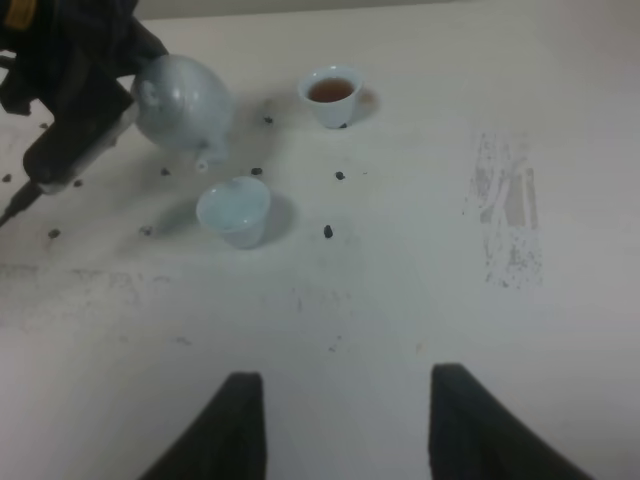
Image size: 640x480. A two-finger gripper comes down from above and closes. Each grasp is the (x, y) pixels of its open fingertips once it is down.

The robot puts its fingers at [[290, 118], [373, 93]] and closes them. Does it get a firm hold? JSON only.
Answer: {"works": true}

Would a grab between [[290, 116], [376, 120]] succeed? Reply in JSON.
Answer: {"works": true}

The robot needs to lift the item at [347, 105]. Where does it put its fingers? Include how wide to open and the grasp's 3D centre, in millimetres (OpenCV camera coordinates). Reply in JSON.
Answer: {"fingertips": [[292, 105], [379, 111]], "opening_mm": 86, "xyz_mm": [16, -128, 569]}

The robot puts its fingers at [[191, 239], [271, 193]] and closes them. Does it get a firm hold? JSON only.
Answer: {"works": true}

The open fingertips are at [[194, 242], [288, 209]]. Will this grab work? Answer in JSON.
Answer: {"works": true}

